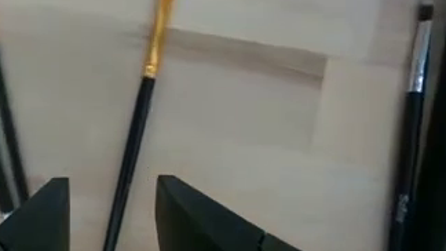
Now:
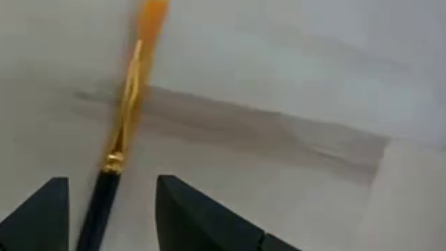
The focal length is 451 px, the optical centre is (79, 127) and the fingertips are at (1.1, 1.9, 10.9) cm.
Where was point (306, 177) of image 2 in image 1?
[275, 83]
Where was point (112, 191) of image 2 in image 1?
[150, 88]
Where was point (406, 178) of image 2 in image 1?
[344, 83]
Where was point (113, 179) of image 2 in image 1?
[150, 81]
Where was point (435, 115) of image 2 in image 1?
[356, 40]
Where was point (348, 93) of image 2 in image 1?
[297, 27]
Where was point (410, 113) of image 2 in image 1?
[339, 39]
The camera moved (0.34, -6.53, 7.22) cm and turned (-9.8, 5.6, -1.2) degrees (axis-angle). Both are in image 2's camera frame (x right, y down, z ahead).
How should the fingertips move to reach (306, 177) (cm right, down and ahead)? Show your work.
Match in image 1: (275, 83)
Lens distortion: small
Corrected for the turn = (275, 83) rotated by (9.8, -5.6, 1.2) degrees = (231, 10)
Disparity in y = 10 − 177 = -167 px
Pixels from centre = 10 − 127 = -117 px
Depth = (focal length × move down − pixels from centre × move ahead) ÷ disparity = (451 × (-6.53) − (-117) × 7.22) ÷ (-167) = (-2945.03 − (-844.74)) ÷ (-167) = -2100.29 ÷ (-167) = 12.6 cm
Right of the camera = (x − centre x) × depth ÷ focal length = (306 − 79) × 12.6 ÷ 451 = 6.3 cm
Down from the camera = (y − centre y) × depth ÷ focal length = (177 − 127) × 12.6 ÷ 451 = 1.4 cm
Offset = (right, down, depth) − fingertips = (6.3, 1.4, 12.6) − (1.1, 1.9, 10.9) = (5.2, -0.5, 1.7) cm
Between the fingers? no
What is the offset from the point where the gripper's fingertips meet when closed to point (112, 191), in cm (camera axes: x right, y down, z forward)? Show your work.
Match in image 1: (150, 88)
Lens distortion: small
Corrected for the turn = (150, 88) rotated by (9.8, -5.6, 1.2) degrees = (108, 10)
Disparity in y = 10 − 191 = -181 px
Pixels from centre = 10 − 127 = -117 px
Depth = (focal length × move down − pixels from centre × move ahead) ÷ disparity = (451 × (-6.53) − (-117) × 7.22) ÷ (-181) = (-2945.03 − (-844.74)) ÷ (-181) = -2100.29 ÷ (-181) = 11.6 cm
Right of the camera = (x − centre x) × depth ÷ focal length = (112 − 79) × 11.6 ÷ 451 = 0.8 cm
Down from the camera = (y − centre y) × depth ÷ focal length = (191 − 127) × 11.6 ÷ 451 = 1.6 cm
Offset = (right, down, depth) − fingertips = (0.8, 1.6, 11.6) − (1.1, 1.9, 10.9) = (-0.3, -0.3, 0.7) cm
Between the fingers? maybe
